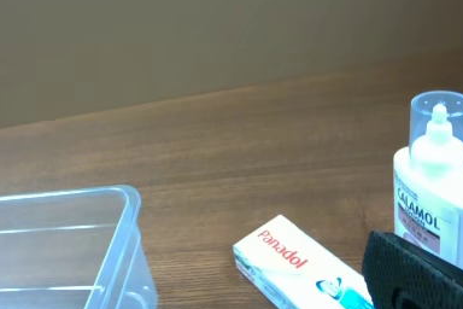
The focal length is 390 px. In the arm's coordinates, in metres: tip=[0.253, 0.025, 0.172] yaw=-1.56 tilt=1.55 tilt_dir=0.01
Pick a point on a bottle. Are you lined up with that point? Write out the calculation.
Bottle: at (440, 188)
Going straight down, the gripper lands: below the image
Error right in the image ≈ 0.122 m
Error up in the image ≈ 0.104 m
Image right, in the arm's axes = (cos(yaw), sin(yaw)) = (cos(-1.56), sin(-1.56)) = (0.011, -1.000)
Image up, in the arm's axes = (-sin(yaw), cos(yaw)) = (1.000, 0.011)
Move = error right * image right + error up * image up = 0.122 * (0.011, -1.000) + 0.104 * (1.000, 0.011) = (0.105, -0.121) m
Goal = tip + move = (0.253, 0.025) + (0.105, -0.121) = (0.358, -0.096) m
Length of the move = sqrt(0.105^2 + (-0.121)^2) = 0.160 m
Lined up (within 0.02 m)? 0.160 >= 0.02, so no
